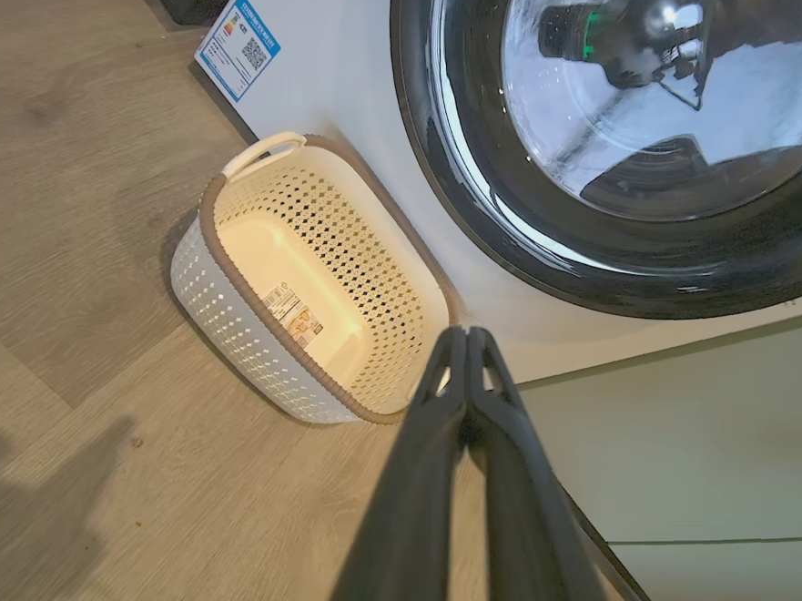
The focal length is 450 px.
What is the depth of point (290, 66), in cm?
49.4
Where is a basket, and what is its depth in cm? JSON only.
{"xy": [309, 281], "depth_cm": 58.3}
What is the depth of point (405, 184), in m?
0.525
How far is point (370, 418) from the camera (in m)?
0.410
